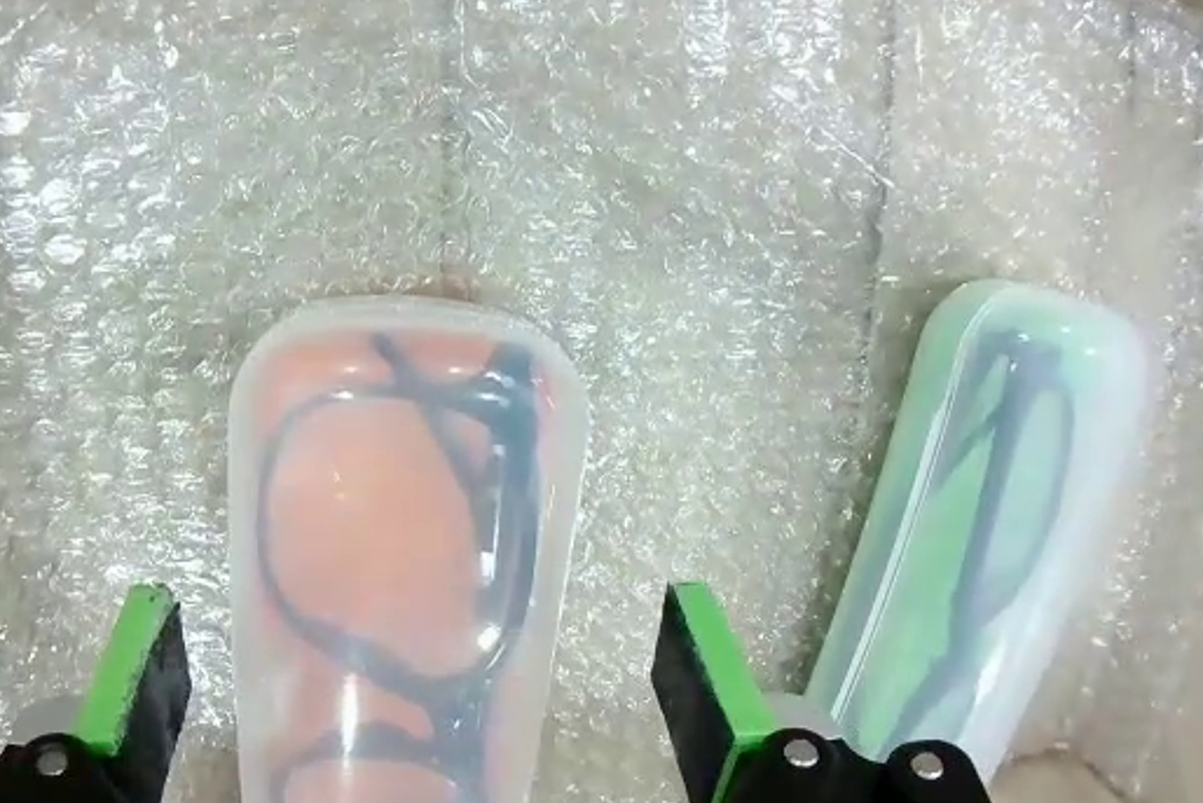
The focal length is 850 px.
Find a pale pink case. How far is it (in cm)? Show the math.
Position in the image: (403, 560)
Edges: (235, 602), (558, 602)
Size in pixels = 558 - 235 = 323 px
Real size: about 6.7 cm
Depth = focal length * real size / size in pixels = 850 * 6.7 / 323 = 17.6 cm
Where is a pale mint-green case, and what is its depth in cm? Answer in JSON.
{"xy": [963, 534], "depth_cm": 15.3}
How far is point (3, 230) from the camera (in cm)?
13.7
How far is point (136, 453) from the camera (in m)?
0.153
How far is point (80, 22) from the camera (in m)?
0.128
